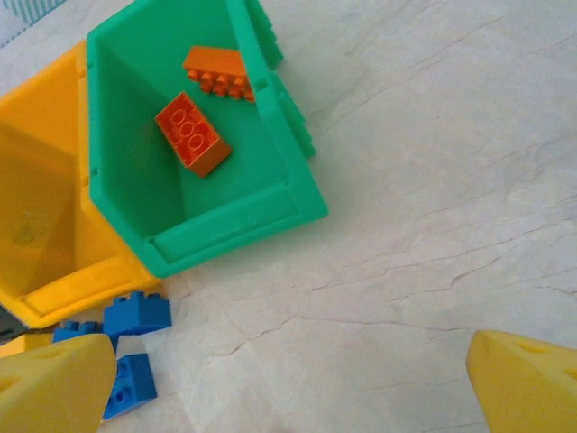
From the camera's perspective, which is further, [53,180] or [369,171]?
[53,180]

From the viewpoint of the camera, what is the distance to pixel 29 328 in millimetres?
267

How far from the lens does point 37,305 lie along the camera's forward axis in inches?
9.97

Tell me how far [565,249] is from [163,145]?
0.264m

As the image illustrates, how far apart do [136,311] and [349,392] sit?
5.54 inches

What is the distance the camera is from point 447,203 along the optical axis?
0.199 meters

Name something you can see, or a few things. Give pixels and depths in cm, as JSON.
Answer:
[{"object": "green bin", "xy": [230, 230], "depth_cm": 20.7}]

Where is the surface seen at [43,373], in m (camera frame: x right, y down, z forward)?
(-0.047, 0.031, 0.069)

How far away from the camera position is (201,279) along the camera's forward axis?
0.829 feet

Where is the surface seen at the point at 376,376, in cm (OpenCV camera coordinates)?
(5.0, 8.5, 19.0)

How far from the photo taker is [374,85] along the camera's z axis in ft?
0.780

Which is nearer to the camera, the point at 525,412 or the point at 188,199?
the point at 525,412

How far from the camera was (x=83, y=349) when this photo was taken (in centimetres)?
8.1

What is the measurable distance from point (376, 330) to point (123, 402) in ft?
0.553

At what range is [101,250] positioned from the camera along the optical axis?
0.296 m

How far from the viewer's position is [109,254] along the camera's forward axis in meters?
0.291

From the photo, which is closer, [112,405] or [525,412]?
[525,412]

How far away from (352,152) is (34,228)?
252 mm
